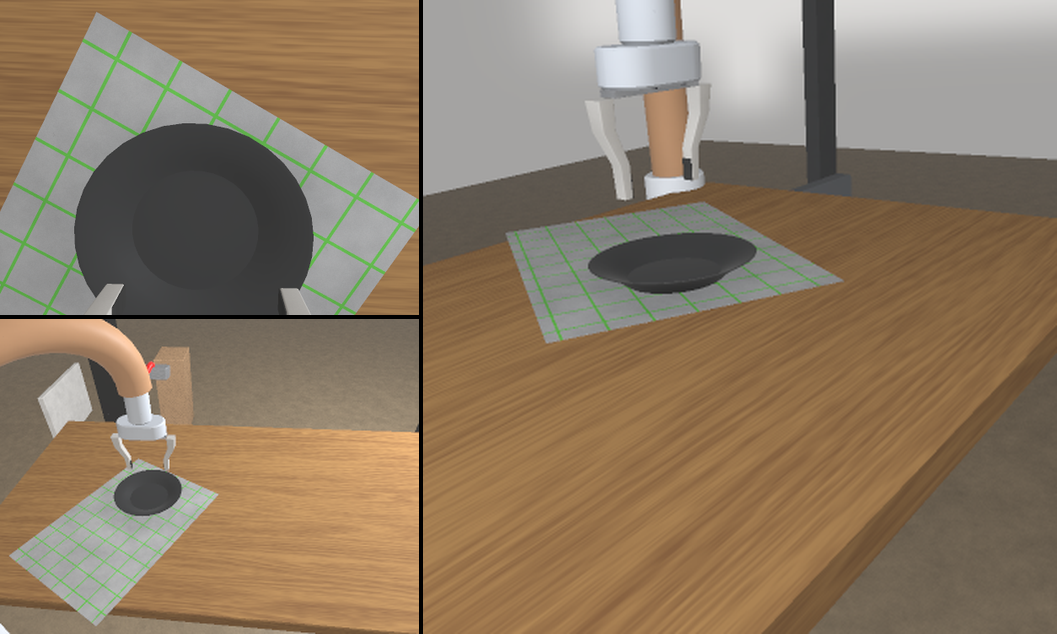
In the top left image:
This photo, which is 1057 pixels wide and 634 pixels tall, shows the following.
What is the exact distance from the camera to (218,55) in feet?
0.788

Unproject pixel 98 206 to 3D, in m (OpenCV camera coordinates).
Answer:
(-0.074, 0.032, 0.249)

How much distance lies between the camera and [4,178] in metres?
0.265

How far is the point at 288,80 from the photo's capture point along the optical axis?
0.242 metres

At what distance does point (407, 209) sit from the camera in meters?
0.256

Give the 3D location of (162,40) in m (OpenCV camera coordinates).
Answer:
(-0.030, -0.076, 0.240)

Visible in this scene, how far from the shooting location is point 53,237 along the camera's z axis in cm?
27.3

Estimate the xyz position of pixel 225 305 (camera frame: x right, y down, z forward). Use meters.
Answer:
(0.011, 0.105, 0.267)

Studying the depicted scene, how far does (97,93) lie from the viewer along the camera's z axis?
249 millimetres

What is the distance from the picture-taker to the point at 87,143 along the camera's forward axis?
0.257 meters

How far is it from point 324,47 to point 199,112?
0.301 ft

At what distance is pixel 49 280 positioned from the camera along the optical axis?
28.1cm

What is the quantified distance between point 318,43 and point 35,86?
189mm

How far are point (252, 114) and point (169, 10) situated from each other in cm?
8.6

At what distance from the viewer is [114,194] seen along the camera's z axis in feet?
0.822
